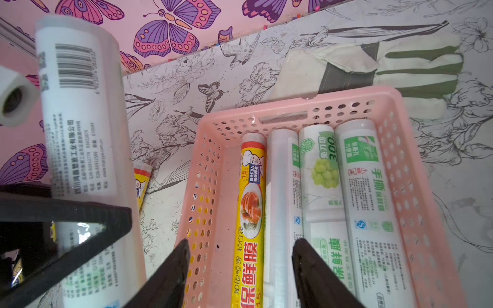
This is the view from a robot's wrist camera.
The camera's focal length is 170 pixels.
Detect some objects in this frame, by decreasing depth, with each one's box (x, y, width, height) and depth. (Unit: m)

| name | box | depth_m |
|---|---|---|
| pink plastic basket | [176, 86, 290, 222] | 0.260 |
| yellow plastic wrap roll | [231, 133, 35, 175] | 0.205 |

